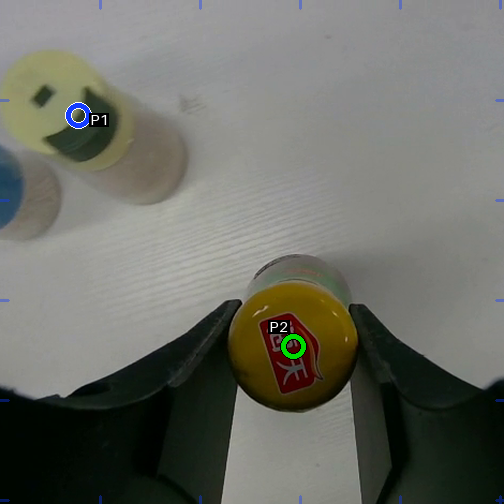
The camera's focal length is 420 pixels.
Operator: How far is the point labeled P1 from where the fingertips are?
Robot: ~0.130 metres
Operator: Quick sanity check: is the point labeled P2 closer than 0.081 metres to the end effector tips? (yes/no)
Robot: Yes
